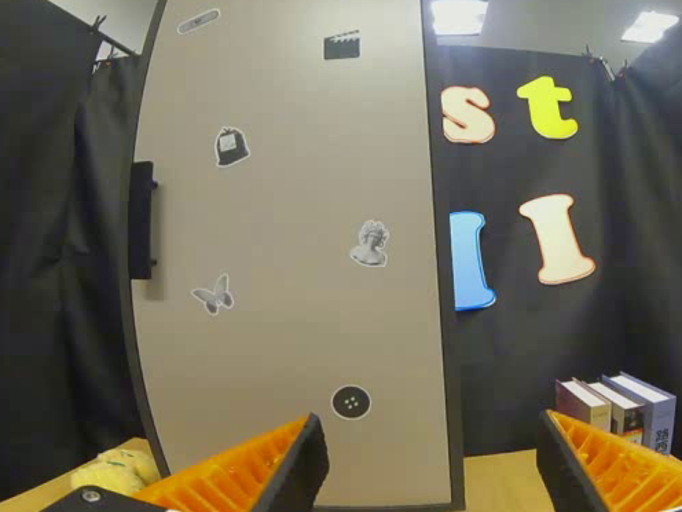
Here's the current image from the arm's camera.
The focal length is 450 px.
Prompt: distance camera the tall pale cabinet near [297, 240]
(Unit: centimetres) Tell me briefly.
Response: Approximately 47.3cm.

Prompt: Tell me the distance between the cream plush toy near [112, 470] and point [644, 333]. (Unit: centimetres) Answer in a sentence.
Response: My estimate is 132.4cm.

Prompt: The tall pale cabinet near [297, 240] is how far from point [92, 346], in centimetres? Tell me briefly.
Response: 108.3cm

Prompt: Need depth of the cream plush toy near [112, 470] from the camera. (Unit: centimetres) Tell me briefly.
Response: 73.3cm.

